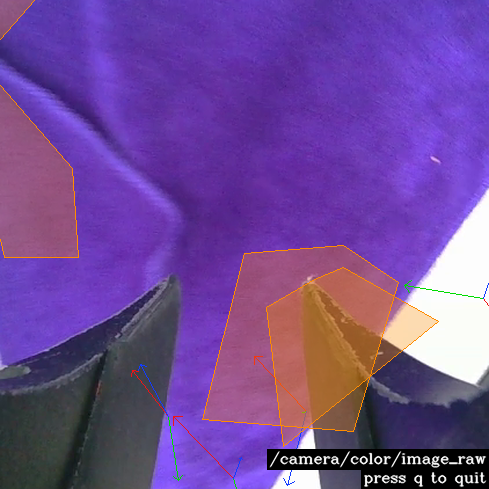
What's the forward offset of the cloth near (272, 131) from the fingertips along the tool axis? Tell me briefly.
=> Approximately 98 millimetres.
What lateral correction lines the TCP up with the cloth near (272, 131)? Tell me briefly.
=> From here, 12 millimetres right.
